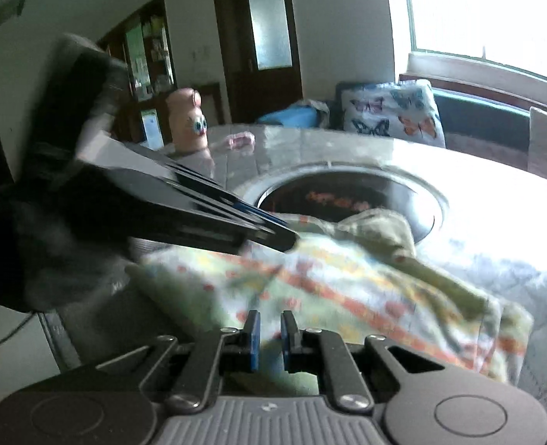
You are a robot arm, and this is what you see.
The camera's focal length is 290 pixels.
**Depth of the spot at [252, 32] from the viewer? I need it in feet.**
8.1 ft

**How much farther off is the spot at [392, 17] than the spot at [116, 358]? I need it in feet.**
4.8 ft

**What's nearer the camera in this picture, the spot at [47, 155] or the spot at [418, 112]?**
The spot at [47, 155]

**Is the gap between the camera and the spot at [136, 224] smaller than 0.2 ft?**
No

